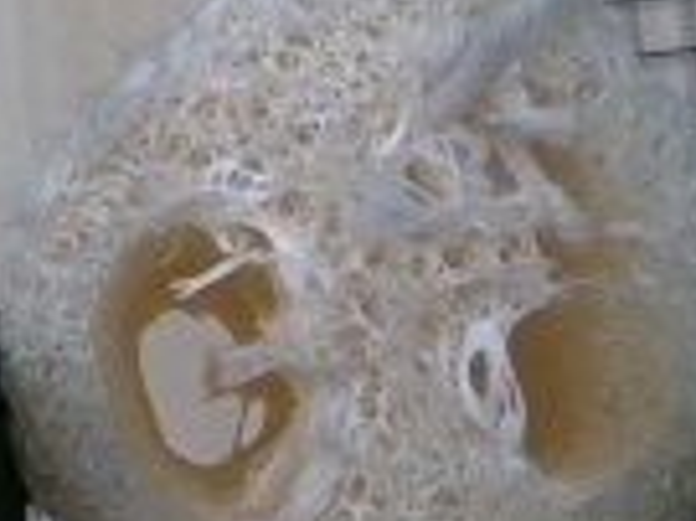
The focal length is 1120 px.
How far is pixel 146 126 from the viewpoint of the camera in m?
0.082

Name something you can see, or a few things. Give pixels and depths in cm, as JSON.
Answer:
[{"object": "loofah", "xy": [373, 306], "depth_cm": 8.2}]

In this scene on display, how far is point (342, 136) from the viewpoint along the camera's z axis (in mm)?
81

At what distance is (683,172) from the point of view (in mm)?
86

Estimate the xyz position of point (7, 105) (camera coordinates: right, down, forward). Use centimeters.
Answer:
(-7.6, -3.4, 24.6)

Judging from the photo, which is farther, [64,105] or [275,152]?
[64,105]

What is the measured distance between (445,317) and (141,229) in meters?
0.023

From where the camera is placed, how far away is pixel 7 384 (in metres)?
0.087

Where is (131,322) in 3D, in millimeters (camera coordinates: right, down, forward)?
(-17, 5, 85)

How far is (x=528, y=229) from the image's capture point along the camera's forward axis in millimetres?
84

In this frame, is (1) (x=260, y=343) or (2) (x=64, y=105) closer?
(1) (x=260, y=343)

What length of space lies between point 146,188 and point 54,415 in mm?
19

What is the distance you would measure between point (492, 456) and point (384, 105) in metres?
0.027

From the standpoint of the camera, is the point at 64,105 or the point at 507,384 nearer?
the point at 507,384

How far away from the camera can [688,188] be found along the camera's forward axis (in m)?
0.086

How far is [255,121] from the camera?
0.082 m

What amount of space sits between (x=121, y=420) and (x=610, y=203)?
0.132ft

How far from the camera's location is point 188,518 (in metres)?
0.083
